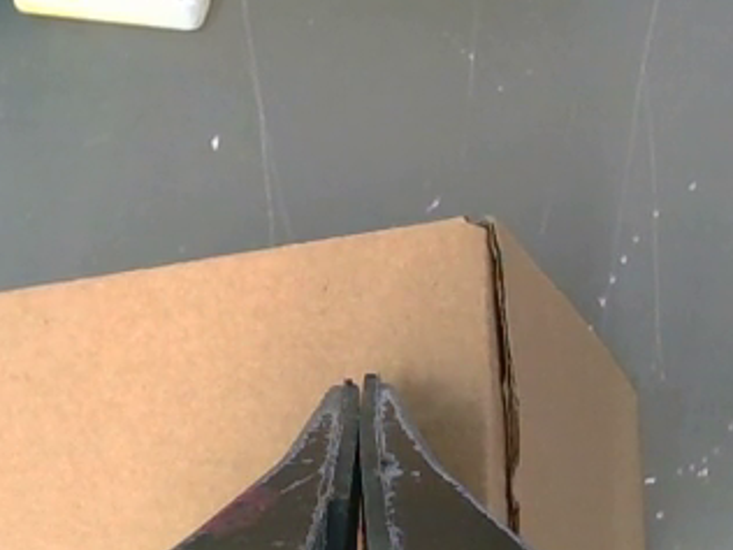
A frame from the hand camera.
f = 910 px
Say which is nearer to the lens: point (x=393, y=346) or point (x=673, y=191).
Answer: point (x=393, y=346)
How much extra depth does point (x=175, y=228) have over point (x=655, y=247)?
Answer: 85 millimeters
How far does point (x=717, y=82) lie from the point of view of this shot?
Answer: 334 millimeters
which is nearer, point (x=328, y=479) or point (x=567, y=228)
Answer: point (x=328, y=479)
